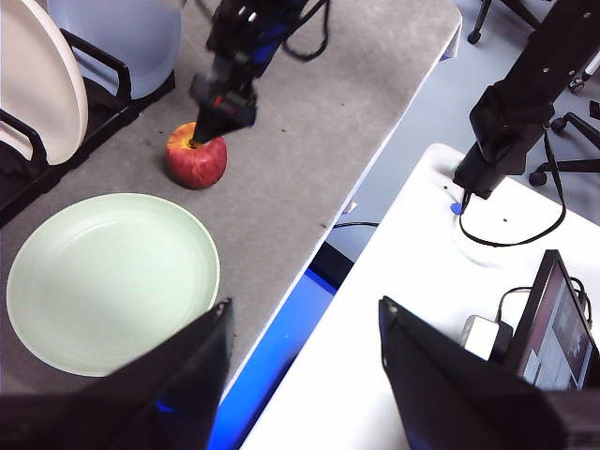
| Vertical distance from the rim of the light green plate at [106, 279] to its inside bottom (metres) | 0.021 |
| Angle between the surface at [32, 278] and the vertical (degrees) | 53 |
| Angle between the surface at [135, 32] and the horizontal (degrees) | 51 |
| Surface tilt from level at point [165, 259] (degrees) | 2 |
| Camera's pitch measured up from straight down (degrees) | 31 |
